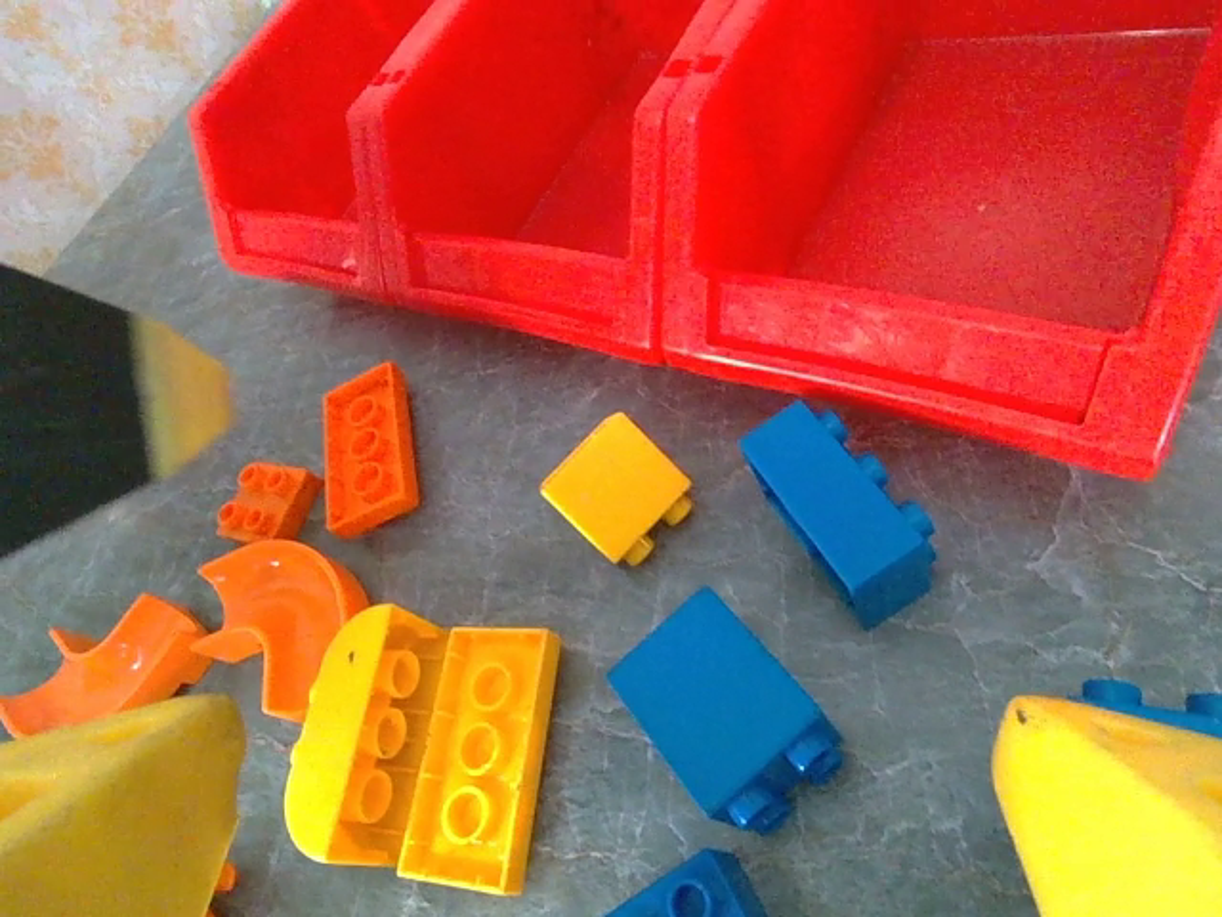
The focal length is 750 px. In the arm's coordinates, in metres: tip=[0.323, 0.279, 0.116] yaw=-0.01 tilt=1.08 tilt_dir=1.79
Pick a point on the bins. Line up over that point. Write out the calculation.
Bins: pixel (896, 344)
Where the gripper would land: (765, 807)
Error right in the image: about 0.046 m
Error up in the image: about 0.093 m
Image right, in the arm's axes = (cos(yaw), sin(yaw)) = (cos(-0.01), sin(-0.01)) = (1.000, -0.010)
Image up, in the arm's axes = (-sin(yaw), cos(yaw)) = (0.010, 1.000)
Move = error right * image right + error up * image up = 0.046 * (1.000, -0.010) + 0.093 * (0.010, 1.000) = (0.047, 0.093) m
Target = tip + move = (0.323, 0.279) + (0.047, 0.093) = (0.370, 0.372) m
Length of the move = sqrt(0.047^2 + 0.093^2) = 0.104 m
Lined up before moving (within 0.02 m)? 0.104 >= 0.02, so no
